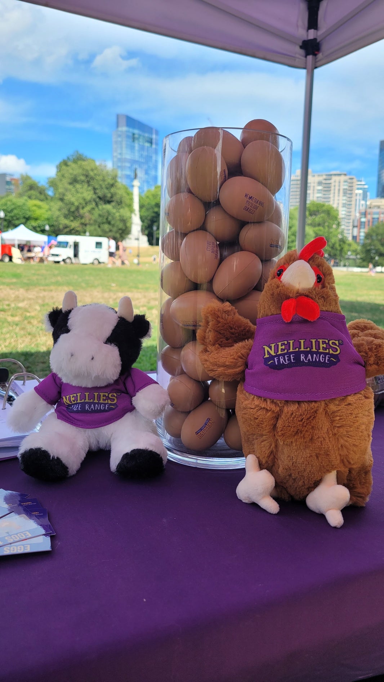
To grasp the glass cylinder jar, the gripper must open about 115mm.
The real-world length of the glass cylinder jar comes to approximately 363mm.
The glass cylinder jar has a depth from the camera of 658mm.
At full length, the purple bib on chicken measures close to 105mm.
